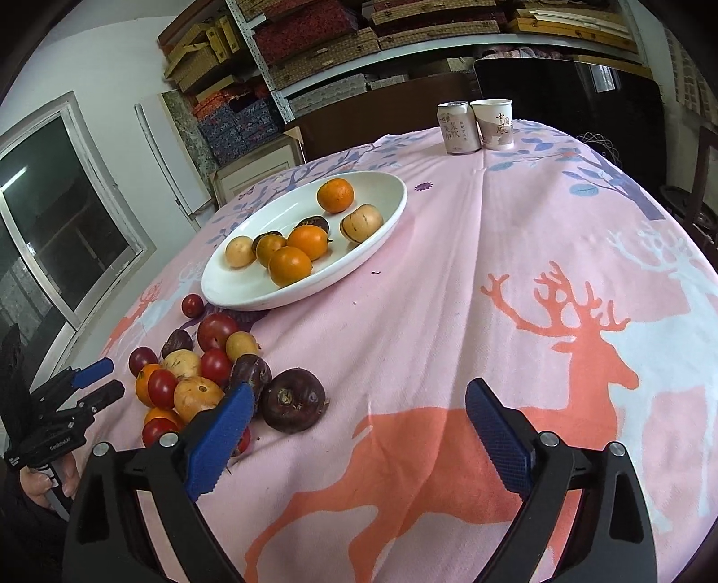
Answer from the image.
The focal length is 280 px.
**Can you tell me which is farther away, the spot at pixel (538, 134) or the spot at pixel (279, 370)? Answer in JSON.**
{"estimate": "spot at pixel (538, 134)"}

**Between the spot at pixel (520, 459) and the spot at pixel (279, 370), how far is it, in centimeters? Answer in JSON.**
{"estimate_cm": 17.1}

**please estimate depth for the spot at pixel (505, 123)
In centimeters, please. Answer in JSON.**
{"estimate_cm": 32.4}

**Find the distance between the spot at pixel (255, 106) and the camera. In centimeters, please. Answer in JSON.**
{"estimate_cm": 114.5}

**I'd like the distance from the camera to the spot at pixel (170, 208). In centimeters, please. Answer in JSON.**
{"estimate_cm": 120.9}

